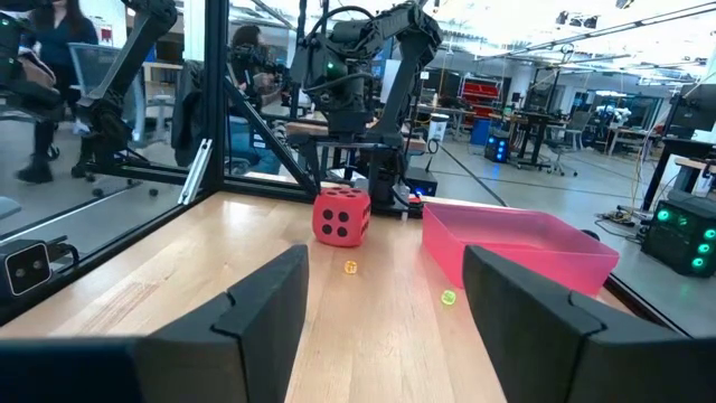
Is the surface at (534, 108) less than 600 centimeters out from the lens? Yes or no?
yes

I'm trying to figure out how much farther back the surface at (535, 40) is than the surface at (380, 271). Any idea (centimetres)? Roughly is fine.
405 centimeters

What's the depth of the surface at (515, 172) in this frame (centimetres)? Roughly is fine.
478 centimeters

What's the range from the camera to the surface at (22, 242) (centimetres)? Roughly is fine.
37 centimeters

